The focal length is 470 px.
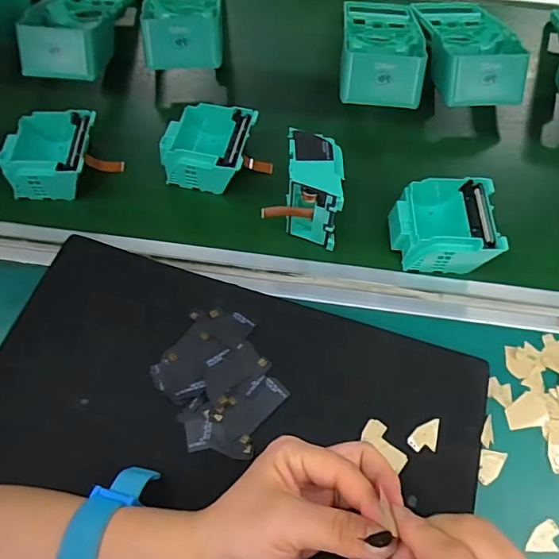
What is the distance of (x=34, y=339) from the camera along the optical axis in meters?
0.350

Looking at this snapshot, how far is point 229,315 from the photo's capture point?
358 mm

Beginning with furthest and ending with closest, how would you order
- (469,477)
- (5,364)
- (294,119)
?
(294,119)
(5,364)
(469,477)

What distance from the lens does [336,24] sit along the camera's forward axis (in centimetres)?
52.8

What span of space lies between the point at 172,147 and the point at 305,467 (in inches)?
11.77

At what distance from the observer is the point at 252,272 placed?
0.386 meters

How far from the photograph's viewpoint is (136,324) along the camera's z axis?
0.359 meters

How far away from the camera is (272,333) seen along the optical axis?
0.350 metres

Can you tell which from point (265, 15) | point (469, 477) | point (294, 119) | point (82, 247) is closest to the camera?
point (469, 477)

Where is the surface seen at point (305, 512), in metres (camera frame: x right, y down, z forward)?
(0.012, 0.109, 0.220)

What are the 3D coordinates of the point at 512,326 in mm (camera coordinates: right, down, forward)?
(183, 37, 370)

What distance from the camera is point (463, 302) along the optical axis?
378mm

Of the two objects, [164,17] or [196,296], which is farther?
[164,17]

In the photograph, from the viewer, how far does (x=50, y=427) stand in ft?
1.195

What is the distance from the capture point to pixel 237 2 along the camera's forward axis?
0.559 m

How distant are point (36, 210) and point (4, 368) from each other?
0.490 ft

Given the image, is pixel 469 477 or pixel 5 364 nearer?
pixel 469 477

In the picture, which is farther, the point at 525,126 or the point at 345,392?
the point at 525,126

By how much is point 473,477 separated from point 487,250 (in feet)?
0.545

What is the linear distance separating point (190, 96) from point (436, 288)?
32.4 cm

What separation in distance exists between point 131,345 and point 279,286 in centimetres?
12.1

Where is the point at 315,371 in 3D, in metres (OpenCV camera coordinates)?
(0.026, 0.067, 0.342)

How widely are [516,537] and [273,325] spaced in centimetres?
20.9
